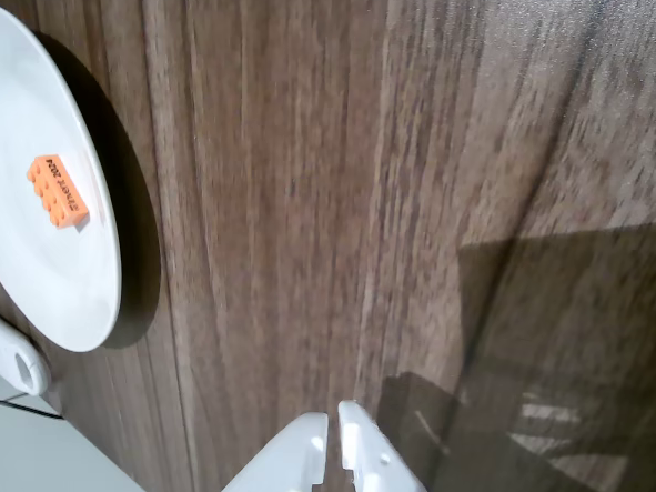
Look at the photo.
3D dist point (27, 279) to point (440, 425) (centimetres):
27.9
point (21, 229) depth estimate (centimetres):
24.9
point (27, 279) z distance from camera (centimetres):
25.1
